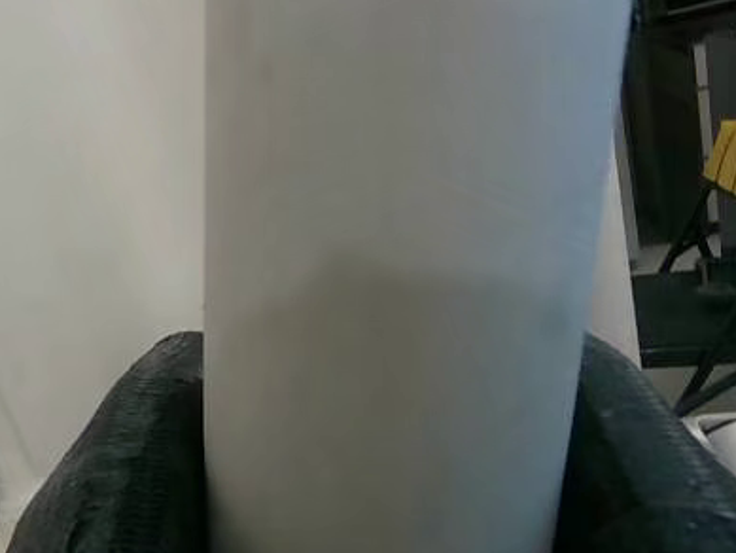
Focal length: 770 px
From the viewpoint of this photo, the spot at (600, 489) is 0.064 metres away.
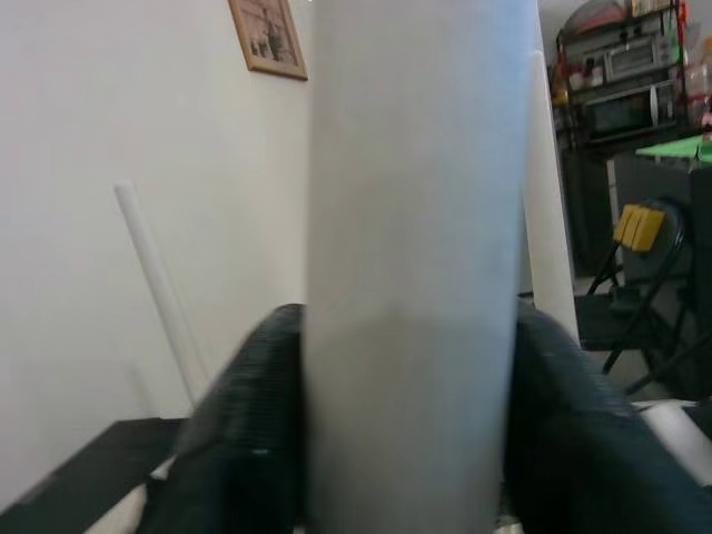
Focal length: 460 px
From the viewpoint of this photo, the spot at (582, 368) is 0.061 metres away.
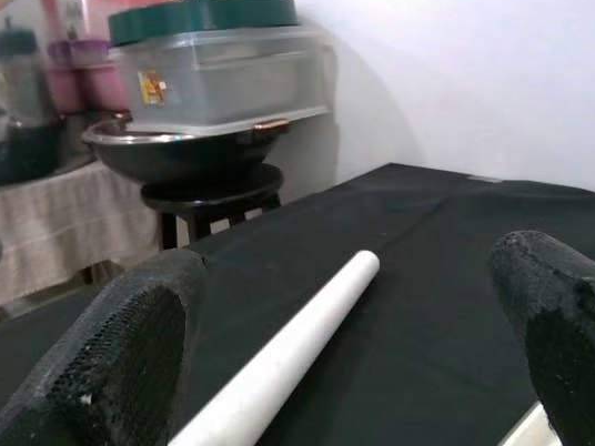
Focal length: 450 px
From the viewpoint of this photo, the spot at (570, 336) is 0.071 metres away.
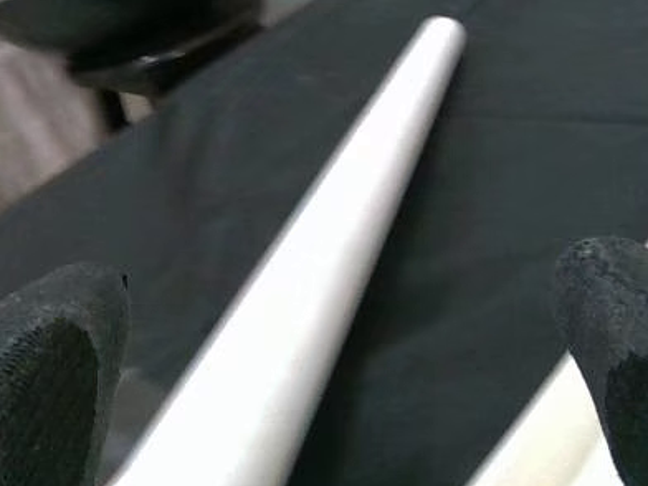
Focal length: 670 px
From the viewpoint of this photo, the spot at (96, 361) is 0.085 metres away.
